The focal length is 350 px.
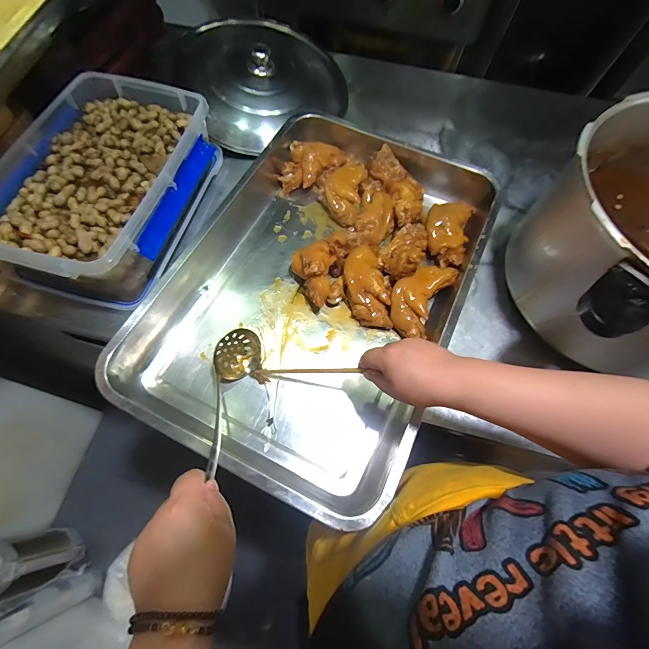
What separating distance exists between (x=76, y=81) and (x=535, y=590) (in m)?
0.83

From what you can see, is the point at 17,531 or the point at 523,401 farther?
the point at 17,531

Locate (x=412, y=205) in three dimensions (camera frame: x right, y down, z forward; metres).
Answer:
(0.145, -0.195, 0.587)

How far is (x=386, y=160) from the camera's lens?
61.4 centimetres

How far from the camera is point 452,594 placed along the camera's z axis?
0.632ft

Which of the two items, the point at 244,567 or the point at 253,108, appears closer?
the point at 253,108

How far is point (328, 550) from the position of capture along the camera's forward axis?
0.41 m

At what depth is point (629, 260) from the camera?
0.37 metres

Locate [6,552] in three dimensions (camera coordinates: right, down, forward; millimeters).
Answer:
(-750, 538, 768)

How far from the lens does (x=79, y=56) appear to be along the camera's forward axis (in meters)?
0.56

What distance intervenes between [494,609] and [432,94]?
0.84m

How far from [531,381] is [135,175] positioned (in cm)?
59.5

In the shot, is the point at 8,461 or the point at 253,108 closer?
the point at 253,108

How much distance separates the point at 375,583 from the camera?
213mm

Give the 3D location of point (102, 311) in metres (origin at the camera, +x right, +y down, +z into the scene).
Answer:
(-0.339, -0.020, 0.516)

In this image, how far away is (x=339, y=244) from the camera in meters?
0.52

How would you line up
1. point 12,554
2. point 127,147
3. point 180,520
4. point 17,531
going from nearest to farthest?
point 180,520 < point 127,147 < point 12,554 < point 17,531

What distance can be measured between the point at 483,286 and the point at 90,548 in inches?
53.26

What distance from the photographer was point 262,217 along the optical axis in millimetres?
615

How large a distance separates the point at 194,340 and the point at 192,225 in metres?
0.22

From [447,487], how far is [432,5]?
1459mm

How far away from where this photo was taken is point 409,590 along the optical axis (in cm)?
20.0

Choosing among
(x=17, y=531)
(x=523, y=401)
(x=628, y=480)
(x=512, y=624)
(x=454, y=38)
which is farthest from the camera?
(x=454, y=38)
